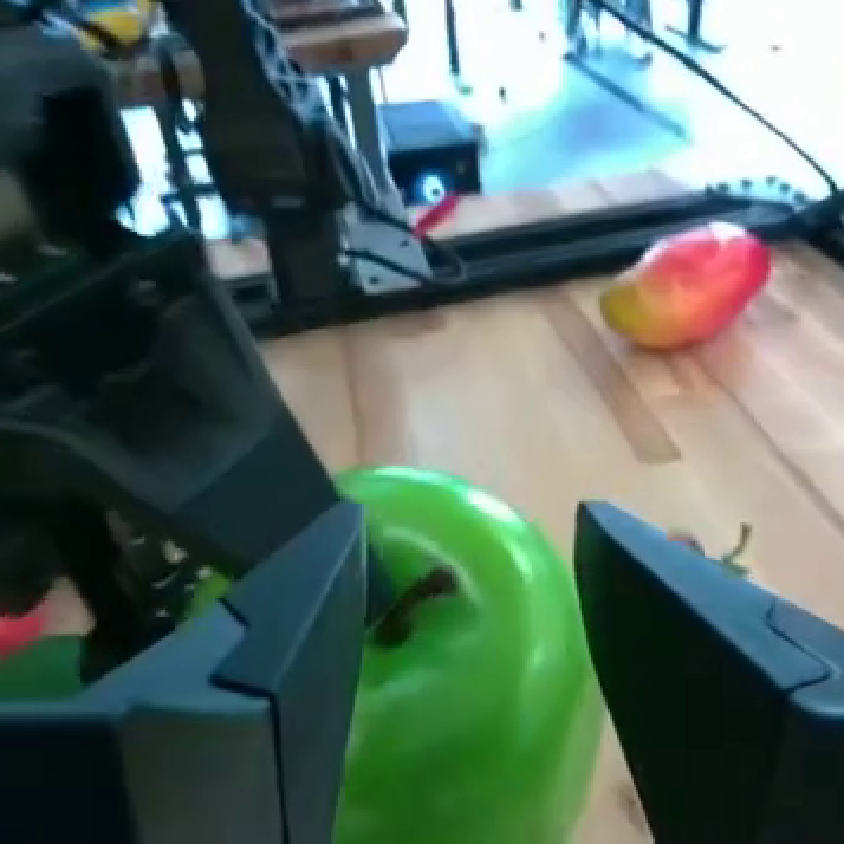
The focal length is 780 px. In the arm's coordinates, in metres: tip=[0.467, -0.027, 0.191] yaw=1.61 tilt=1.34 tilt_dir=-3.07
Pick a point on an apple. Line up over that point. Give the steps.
Apple: pixel (457, 637)
Where the gripper would land: (503, 672)
Gap right in the image ≈ -0.008 m
Gap up in the image ≈ 0.006 m
Image right, in the arm's axes = (cos(yaw), sin(yaw)) = (cos(1.61), sin(1.61)) = (-0.039, 0.999)
Image up, in the arm's axes = (-sin(yaw), cos(yaw)) = (-0.999, -0.039)
Move = gap right * image right + gap up * image up = -0.008 * (-0.039, 0.999) + 0.006 * (-0.999, -0.039) = (-0.006, -0.008) m
Goal = tip + move = (0.467, -0.027) + (-0.006, -0.008) = (0.461, -0.035) m
Length of the move = sqrt((-0.006)^2 + (-0.008)^2) = 0.010 m
Lined up before the move (within 0.02 m)? 0.010 < 0.02, so yes
